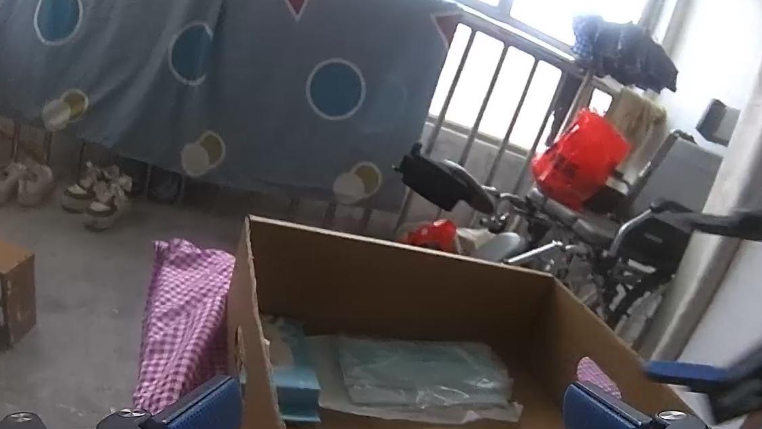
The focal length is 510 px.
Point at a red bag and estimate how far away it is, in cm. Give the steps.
Location: (586, 156)
Edges: (556, 139), (605, 185)
Size in the image = sqrt((605 - 556)**2 + (185 - 139)**2) = 67 px
Actual size ~ 21.7 cm
Depth = focal length * actual size / size in the image = 510 * 21.7 / 67 = 165.2 cm
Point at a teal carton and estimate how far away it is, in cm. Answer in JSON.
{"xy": [293, 380], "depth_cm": 40.3}
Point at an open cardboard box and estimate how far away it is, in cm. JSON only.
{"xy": [402, 285], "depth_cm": 52.4}
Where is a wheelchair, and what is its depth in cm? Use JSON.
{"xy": [572, 237], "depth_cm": 145.0}
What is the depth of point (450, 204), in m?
1.529
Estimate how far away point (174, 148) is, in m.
1.641
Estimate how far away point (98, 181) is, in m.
1.512
